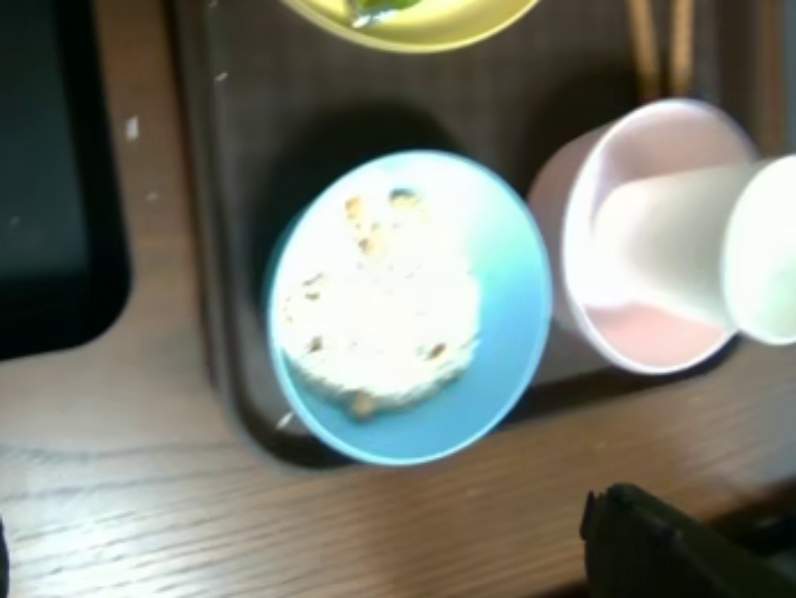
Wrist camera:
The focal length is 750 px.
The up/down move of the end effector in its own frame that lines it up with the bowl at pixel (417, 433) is 12.6 cm down.
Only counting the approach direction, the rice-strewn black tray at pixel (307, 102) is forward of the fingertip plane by 23.6 cm.
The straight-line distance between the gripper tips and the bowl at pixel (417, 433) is 22.2 cm.
